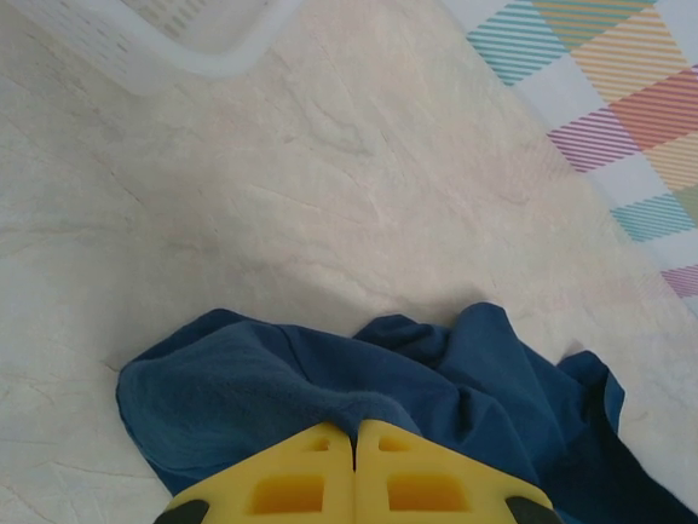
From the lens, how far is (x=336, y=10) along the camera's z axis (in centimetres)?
43.2

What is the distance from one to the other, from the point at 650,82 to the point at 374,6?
1.062 feet

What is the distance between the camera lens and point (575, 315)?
0.575 metres

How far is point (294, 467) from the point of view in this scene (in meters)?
0.072

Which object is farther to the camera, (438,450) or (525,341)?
(525,341)

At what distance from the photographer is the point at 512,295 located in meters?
0.506

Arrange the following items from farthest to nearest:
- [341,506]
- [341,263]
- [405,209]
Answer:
[405,209] > [341,263] > [341,506]

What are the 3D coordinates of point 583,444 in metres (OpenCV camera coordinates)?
(0.238, 0.185, 0.474)

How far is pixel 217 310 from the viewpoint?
30.6 centimetres

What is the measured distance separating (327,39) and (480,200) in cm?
22.4

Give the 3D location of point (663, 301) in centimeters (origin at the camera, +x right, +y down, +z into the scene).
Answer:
(49.9, 6.3, 74.3)

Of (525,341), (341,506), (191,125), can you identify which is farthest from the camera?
(525,341)

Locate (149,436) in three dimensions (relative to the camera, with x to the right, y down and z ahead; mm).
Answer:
(-100, 87, 236)

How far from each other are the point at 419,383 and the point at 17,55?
1.052 ft

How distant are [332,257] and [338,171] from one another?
2.93 inches

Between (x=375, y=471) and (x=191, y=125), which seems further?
(x=191, y=125)

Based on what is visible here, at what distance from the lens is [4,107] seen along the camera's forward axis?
0.260 metres

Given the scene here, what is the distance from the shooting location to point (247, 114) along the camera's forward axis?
353mm

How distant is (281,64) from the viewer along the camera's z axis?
0.382 m

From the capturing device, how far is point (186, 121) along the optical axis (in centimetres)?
32.3

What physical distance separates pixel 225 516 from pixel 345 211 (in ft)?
1.112

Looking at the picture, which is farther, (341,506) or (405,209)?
(405,209)

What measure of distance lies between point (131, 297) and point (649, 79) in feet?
1.873
